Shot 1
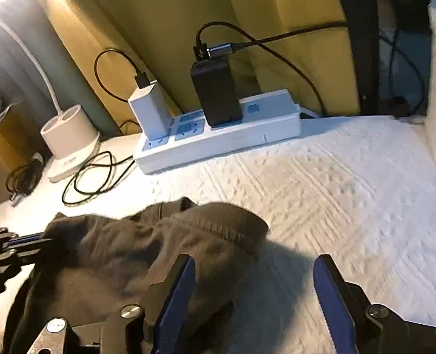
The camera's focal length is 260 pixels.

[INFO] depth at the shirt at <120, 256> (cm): 17.8
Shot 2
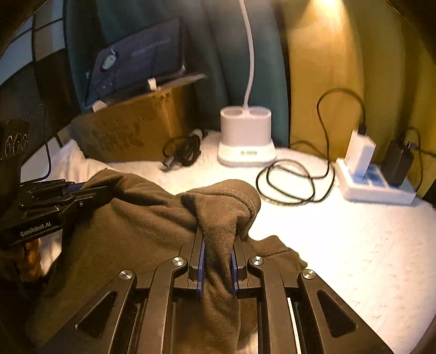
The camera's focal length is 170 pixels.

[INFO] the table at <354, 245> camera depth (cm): 14.3
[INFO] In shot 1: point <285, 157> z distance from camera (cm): 24.3
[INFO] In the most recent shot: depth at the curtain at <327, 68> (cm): 14.9
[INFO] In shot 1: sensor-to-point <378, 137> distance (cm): 22.1
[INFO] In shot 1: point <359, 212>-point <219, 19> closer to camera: point <359, 212>
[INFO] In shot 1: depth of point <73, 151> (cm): 38.8
